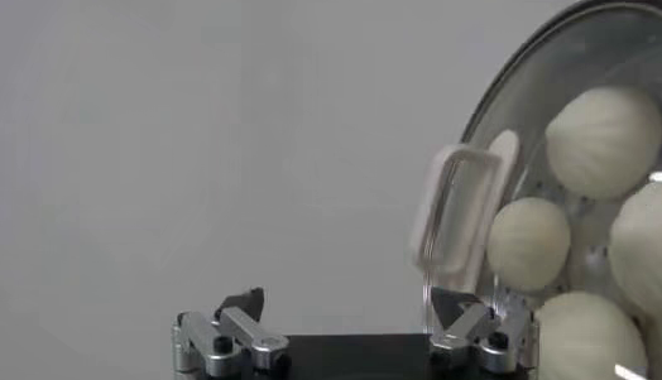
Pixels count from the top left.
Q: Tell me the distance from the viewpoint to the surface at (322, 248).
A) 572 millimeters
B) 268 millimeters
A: A)
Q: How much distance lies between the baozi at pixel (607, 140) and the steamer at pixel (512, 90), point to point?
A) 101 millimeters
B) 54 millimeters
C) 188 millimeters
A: A)
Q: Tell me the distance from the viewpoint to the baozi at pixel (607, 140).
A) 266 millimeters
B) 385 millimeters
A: A)
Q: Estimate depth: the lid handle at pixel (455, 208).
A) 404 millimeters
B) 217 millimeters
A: A)
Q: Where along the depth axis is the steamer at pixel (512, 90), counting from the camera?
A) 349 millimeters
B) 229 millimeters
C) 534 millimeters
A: A)
